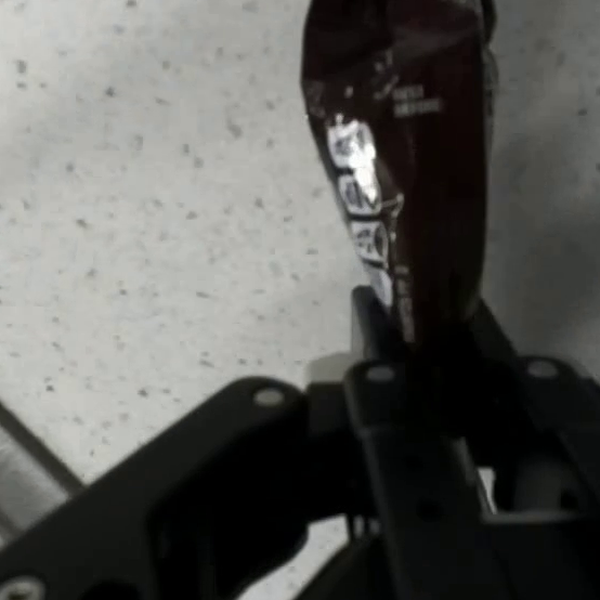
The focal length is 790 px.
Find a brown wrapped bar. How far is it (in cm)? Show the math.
Location: (424, 133)
Opposite edges: (318, 150), (488, 155)
Span in pixels = sqrt((488 - 318)^2 + (155 - 150)^2) = 170 px
Real span ≈ 2.8 cm
Depth = focal length * real span / span in pixels = 790 * 2.8 / 170 = 13.0 cm
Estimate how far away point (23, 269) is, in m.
0.213
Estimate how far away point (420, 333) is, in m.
0.142
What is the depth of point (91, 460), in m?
0.241
